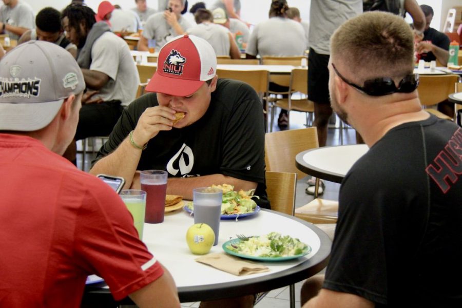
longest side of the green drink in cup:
0.13m
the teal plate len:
0.21m
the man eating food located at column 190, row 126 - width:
0.54m
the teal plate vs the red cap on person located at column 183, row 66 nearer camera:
the teal plate
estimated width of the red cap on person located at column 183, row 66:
0.18m
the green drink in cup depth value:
2.42m
